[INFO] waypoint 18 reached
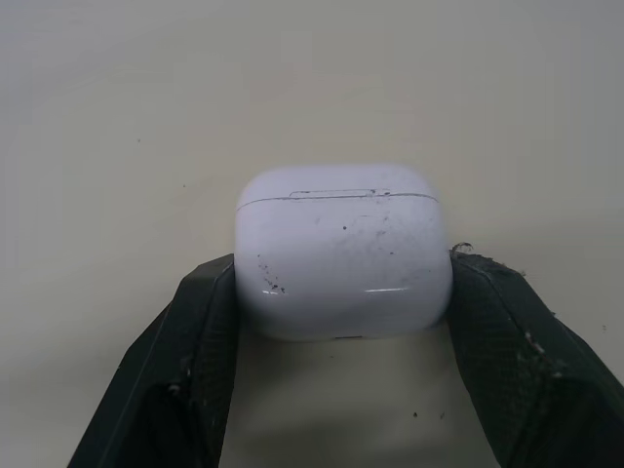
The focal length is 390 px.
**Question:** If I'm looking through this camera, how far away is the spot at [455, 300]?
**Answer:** 87 mm

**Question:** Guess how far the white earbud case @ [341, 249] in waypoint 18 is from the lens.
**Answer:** 82 mm

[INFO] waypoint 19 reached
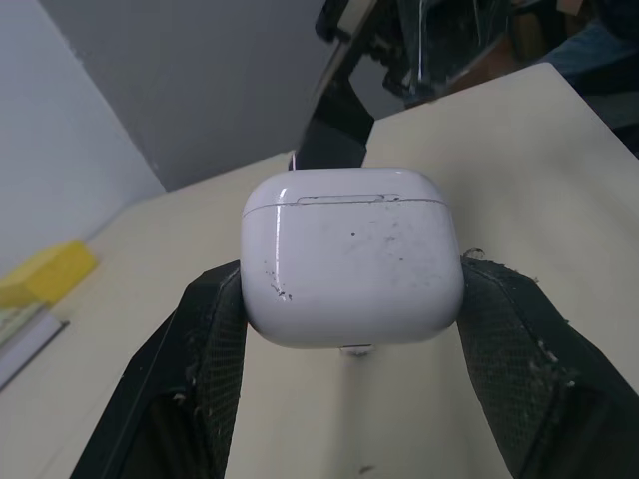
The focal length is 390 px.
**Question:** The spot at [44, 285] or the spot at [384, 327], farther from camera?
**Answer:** the spot at [44, 285]

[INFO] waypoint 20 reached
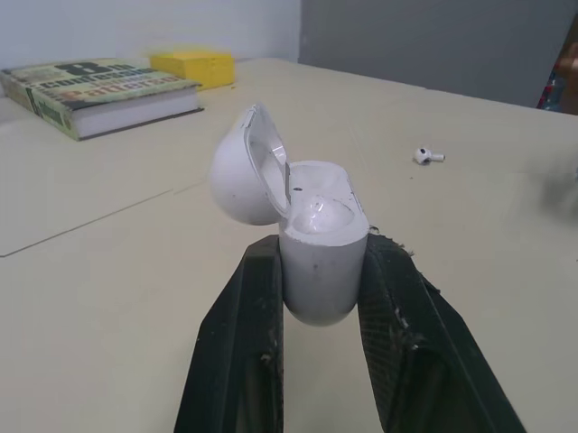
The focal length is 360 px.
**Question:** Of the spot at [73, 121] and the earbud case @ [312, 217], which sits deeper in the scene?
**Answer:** the spot at [73, 121]

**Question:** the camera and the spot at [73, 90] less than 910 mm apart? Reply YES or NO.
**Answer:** YES

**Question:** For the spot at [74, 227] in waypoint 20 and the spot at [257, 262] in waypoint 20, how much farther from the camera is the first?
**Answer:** 171 mm

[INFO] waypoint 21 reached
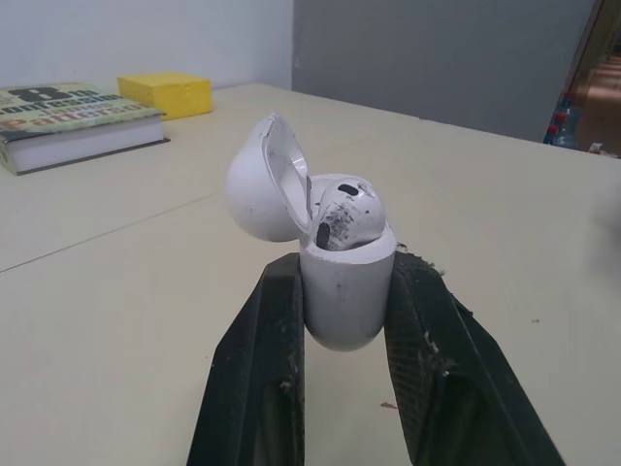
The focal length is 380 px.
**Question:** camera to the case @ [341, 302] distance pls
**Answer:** 76 mm

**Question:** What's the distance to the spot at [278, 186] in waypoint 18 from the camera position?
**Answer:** 91 mm

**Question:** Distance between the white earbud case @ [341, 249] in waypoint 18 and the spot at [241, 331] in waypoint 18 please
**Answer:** 36 mm

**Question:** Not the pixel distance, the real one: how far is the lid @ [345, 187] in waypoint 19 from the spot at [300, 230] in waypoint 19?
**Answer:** 16 mm

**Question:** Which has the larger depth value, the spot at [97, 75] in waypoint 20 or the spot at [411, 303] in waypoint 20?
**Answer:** the spot at [97, 75] in waypoint 20

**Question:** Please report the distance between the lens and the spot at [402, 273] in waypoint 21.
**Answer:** 76 mm

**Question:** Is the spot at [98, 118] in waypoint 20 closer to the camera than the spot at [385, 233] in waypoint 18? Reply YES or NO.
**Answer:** NO

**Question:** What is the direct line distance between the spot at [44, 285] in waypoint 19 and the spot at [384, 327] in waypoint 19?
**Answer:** 572 mm

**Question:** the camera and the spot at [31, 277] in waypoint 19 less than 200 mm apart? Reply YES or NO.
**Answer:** NO

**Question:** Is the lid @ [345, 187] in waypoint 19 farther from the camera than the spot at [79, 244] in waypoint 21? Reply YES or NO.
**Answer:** NO

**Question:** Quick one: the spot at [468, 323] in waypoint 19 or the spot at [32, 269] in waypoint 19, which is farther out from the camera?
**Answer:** the spot at [32, 269] in waypoint 19

